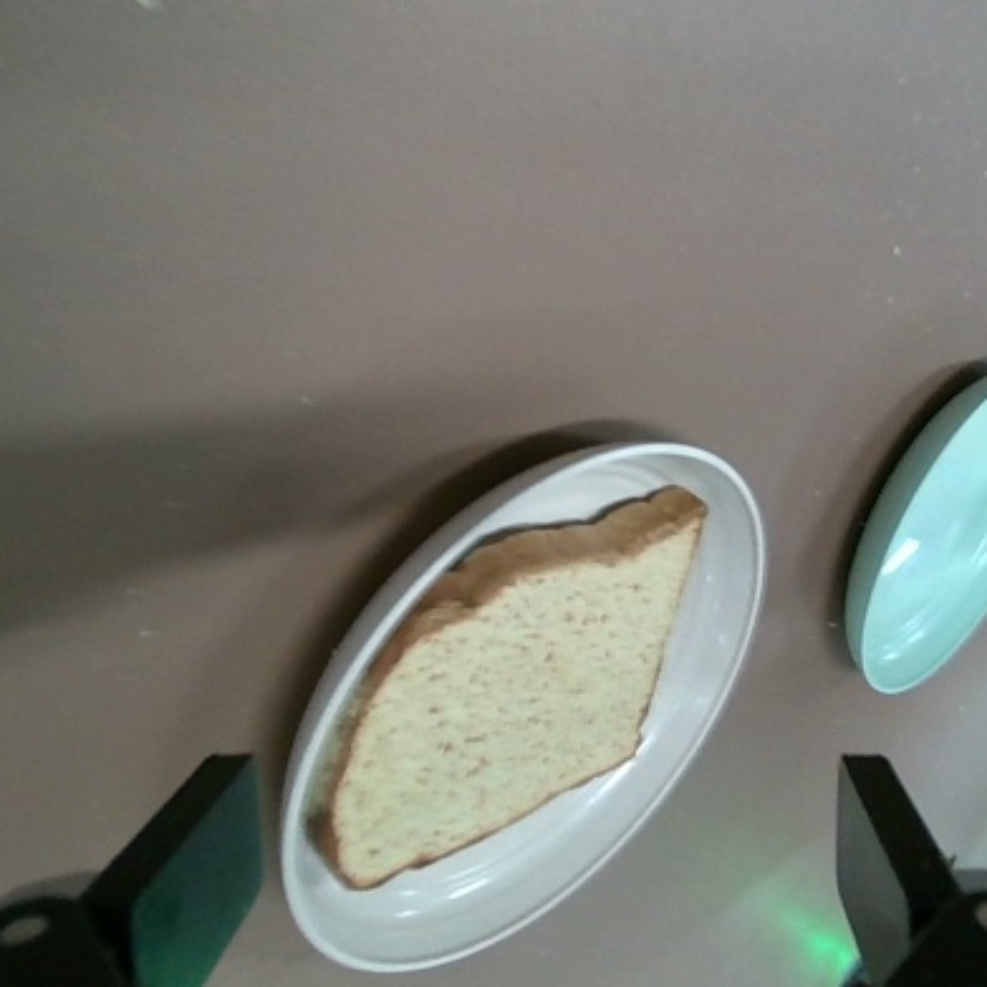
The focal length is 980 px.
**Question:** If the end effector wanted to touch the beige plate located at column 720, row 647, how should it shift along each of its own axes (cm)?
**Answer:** 5.3 to the right, 5.7 down, 23.1 forward

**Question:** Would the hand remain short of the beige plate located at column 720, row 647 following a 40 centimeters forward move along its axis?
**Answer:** no

